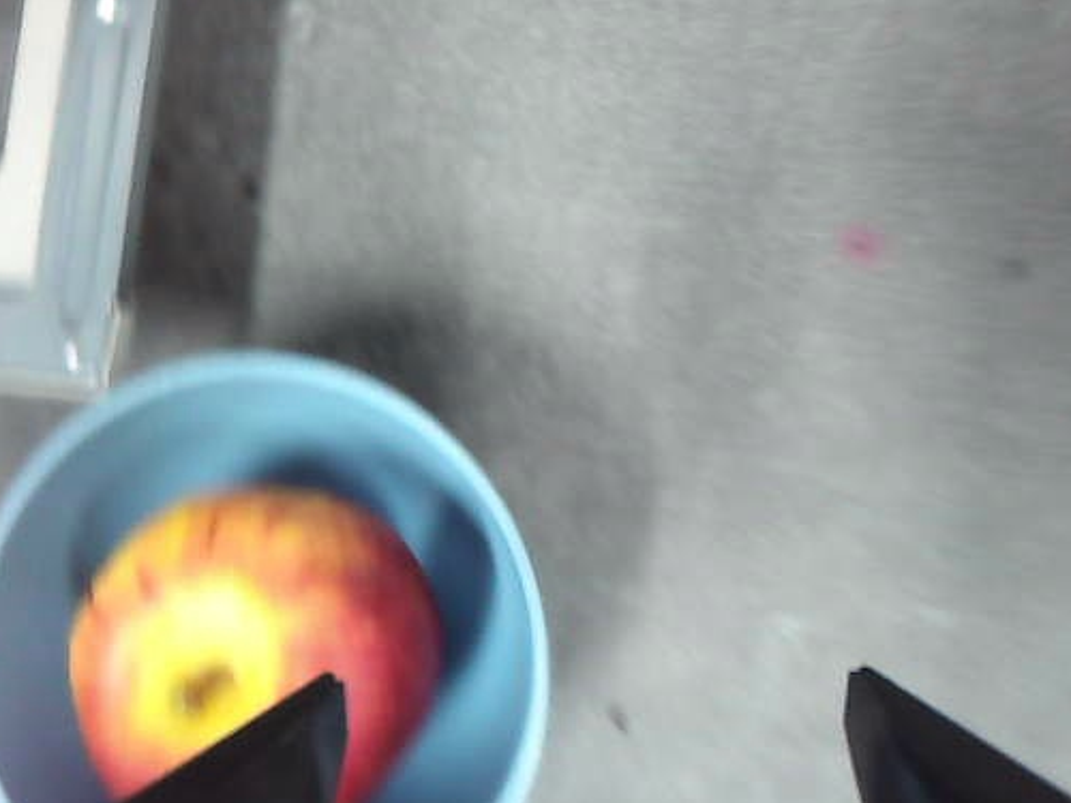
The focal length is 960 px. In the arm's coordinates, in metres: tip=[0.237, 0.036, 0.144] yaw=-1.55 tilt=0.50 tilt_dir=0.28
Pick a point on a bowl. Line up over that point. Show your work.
Bowl: at (493, 581)
Spot straight below the gripper: (658, 641)
Offset right in the picture ≈ -0.038 m
Offset up in the picture ≈ 0.014 m
Picture right, in the arm's axes = (cos(yaw), sin(yaw)) = (cos(-1.55), sin(-1.55)) = (0.021, -1.000)
Picture up, in the arm's axes = (-sin(yaw), cos(yaw)) = (1.000, 0.021)
Move = offset right · picture right + offset up · picture up = -0.038 · (0.021, -1.000) + 0.014 · (1.000, 0.021) = (0.013, 0.038) m
New position = tip + move = (0.237, 0.036) + (0.013, 0.038) = (0.250, 0.074) m
Length of the move = √(0.013² + 0.038²) = 0.040 m
Lined up before the move (within 0.02 m)? 0.040 ≥ 0.02, so no
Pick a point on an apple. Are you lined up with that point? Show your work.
Apple: at (245, 613)
Spot straight below the gripper: (658, 641)
Offset right in the picture ≈ -0.075 m
Offset up in the picture ≈ 0.008 m
Picture right, in the arm's axes = (cos(yaw), sin(yaw)) = (cos(-1.55), sin(-1.55)) = (0.021, -1.000)
Picture up, in the arm's axes = (-sin(yaw), cos(yaw)) = (1.000, 0.021)
Move = offset right · picture right + offset up · picture up = -0.075 · (0.021, -1.000) + 0.008 · (1.000, 0.021) = (0.006, 0.075) m
New position = tip + move = (0.237, 0.036) + (0.006, 0.075) = (0.243, 0.111) m
Length of the move = √(0.006² + 0.075²) = 0.075 m
Lined up (within 0.02 m)? 0.075 ≥ 0.02, so no
